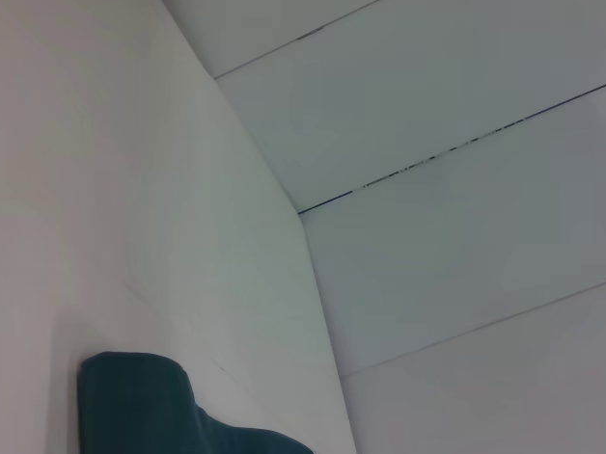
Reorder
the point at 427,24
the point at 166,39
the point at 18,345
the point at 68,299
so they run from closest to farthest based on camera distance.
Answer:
the point at 18,345
the point at 68,299
the point at 166,39
the point at 427,24

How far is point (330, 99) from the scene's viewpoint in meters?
1.03

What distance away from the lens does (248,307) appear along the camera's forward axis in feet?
2.20

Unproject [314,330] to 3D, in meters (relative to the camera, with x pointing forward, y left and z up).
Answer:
(0.953, -0.018, -0.168)

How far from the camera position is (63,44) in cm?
47.6

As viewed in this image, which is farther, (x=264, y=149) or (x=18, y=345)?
(x=264, y=149)

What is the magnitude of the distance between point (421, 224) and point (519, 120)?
0.28 metres

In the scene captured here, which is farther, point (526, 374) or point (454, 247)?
point (454, 247)

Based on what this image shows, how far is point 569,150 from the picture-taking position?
1.07 meters

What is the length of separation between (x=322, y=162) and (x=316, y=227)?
14.7 cm

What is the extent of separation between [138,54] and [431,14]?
0.51 metres

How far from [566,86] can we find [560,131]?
0.277 ft

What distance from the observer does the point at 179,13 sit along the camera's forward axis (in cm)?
85.3

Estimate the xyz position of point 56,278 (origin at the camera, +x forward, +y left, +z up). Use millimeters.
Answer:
(346, 145, -30)

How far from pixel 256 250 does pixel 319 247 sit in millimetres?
397

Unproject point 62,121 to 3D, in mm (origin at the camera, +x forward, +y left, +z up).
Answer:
(426, 173, 76)

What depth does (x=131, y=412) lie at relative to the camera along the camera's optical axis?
0.32 metres

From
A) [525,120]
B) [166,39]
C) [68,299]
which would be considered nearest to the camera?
[68,299]

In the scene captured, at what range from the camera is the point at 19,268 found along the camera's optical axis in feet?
1.04

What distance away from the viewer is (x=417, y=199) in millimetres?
1148

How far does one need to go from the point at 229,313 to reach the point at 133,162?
7.25 inches

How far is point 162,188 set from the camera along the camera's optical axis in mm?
558

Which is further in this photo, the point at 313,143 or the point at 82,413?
the point at 313,143
